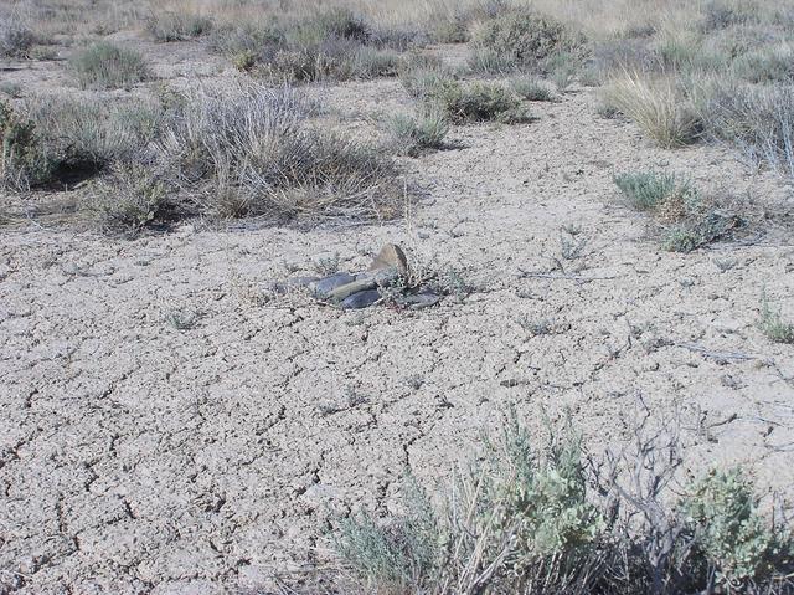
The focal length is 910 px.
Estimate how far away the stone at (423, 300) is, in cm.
518.8
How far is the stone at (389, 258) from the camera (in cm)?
543.4
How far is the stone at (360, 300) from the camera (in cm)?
517.6
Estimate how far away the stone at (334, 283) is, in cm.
531.1
